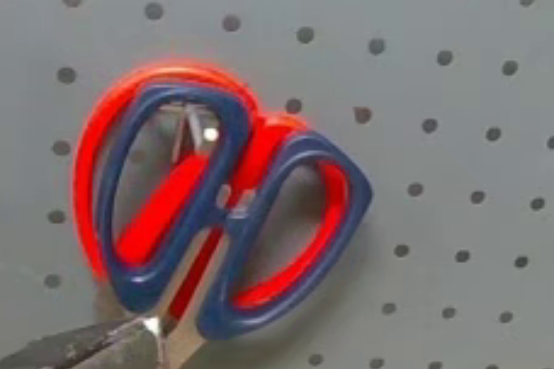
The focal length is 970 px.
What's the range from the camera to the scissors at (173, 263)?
~31.6 cm
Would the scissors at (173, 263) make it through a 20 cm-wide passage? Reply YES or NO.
YES
